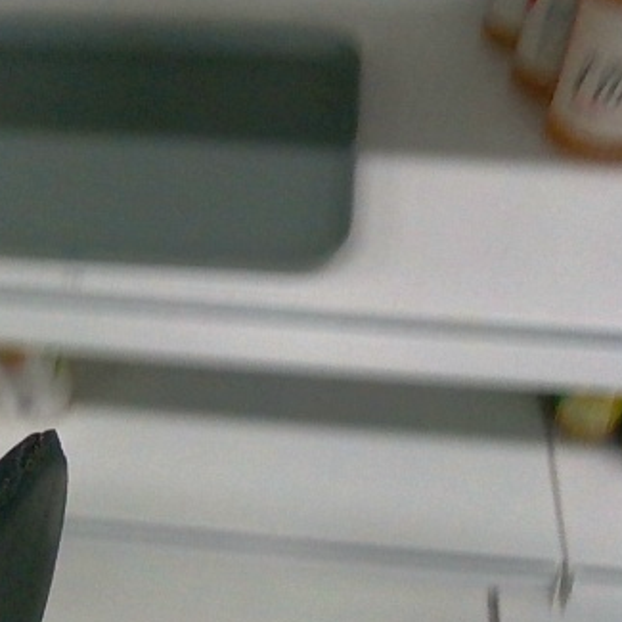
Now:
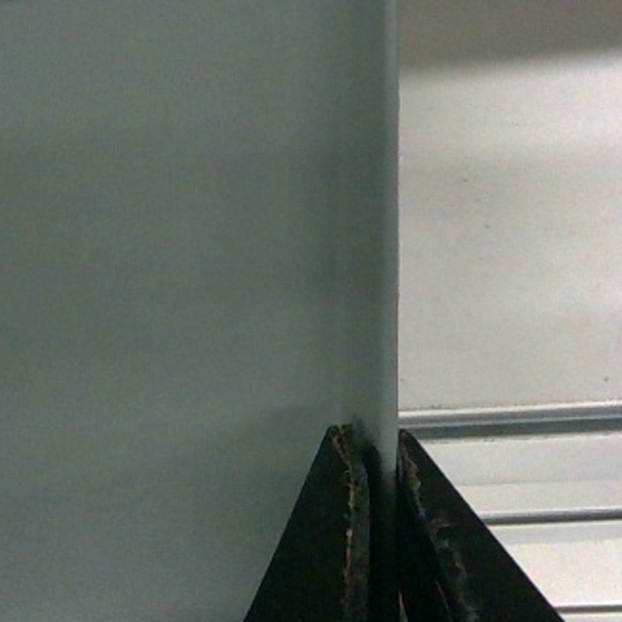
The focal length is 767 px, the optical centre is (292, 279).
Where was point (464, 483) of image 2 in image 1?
[300, 337]
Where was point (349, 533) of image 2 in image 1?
on the gripper
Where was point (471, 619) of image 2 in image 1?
on the gripper
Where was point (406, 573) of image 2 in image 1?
on the gripper
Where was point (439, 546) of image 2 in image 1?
on the gripper
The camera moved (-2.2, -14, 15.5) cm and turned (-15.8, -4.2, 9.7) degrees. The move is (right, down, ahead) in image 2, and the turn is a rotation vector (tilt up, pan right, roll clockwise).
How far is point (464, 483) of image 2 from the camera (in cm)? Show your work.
In image 1: (300, 337)
Lens distortion: small
With the camera's turn undone = (300, 337) rotated by (15.8, 4.2, -9.7) degrees = (349, 117)
Shift in y = 117 - 483 = -366 px
Pixels from centre = 117 - 279 = -162 px
Depth = (focal length * move down - pixels from centre * move ahead) / shift = (767 * (-14) - (-162) * 15.5) / (-366) = (-10738 - (-2511)) / (-366) = -8227 / (-366) = 22.5 cm
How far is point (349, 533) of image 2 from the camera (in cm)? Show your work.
In image 1: it moves with the camera, so can't triangulate
Depth ~ 7.7 cm
